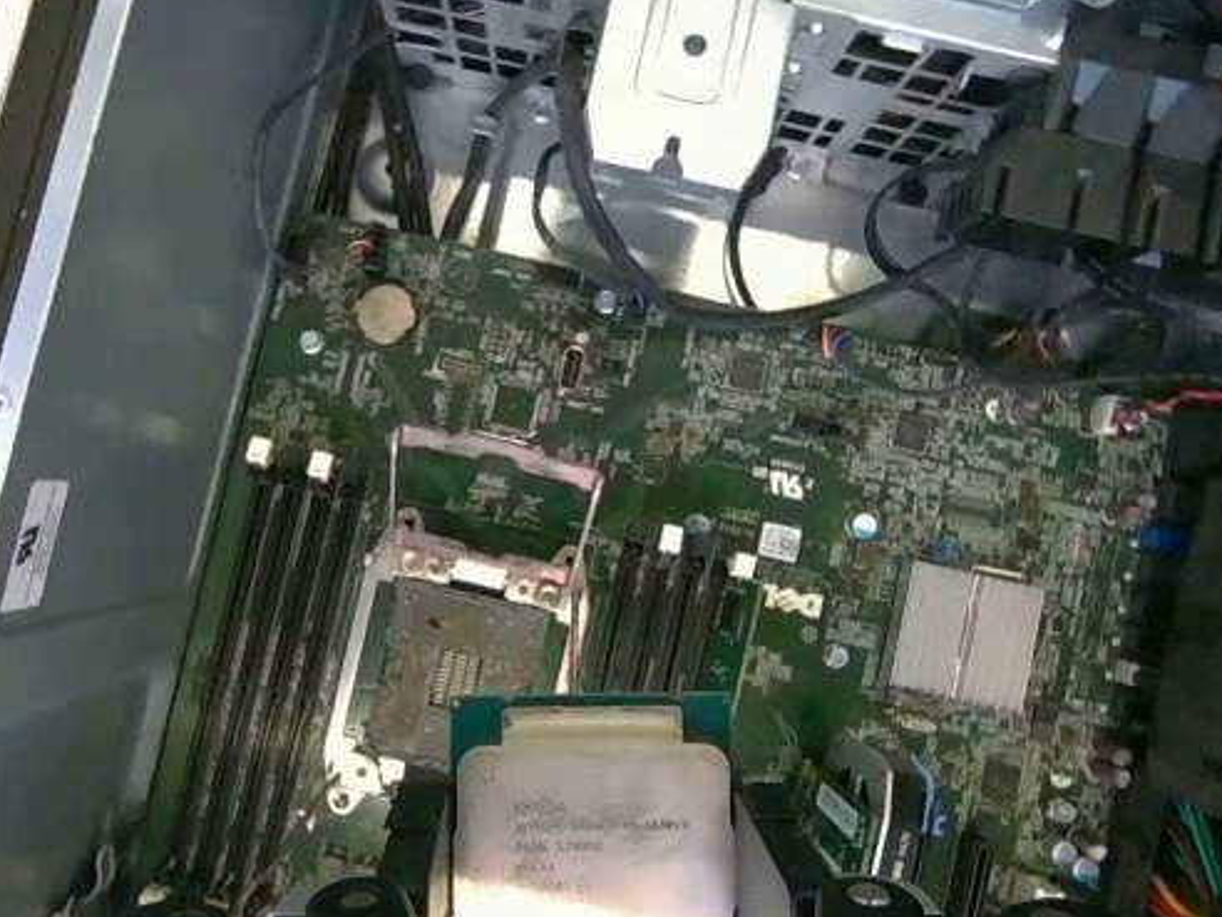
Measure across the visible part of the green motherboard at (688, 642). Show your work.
True size ≈ 30.2 cm
Edges: (212, 544), (1104, 729)
Apparent size = √((1104 − 212)² + (729 − 544)²) = 911 px
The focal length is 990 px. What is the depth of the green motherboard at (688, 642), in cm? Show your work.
Distance = focal length × true size ÷ apparent size = 990 × 30.2 ÷ 911 = 32.8 cm
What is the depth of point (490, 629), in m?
0.32
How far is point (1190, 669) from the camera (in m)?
0.29
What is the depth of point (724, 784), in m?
0.15
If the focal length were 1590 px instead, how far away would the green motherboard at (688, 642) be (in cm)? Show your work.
Distance = focal length × true size ÷ apparent size = 1590 × 30.2 ÷ 911 = 52.7 cm
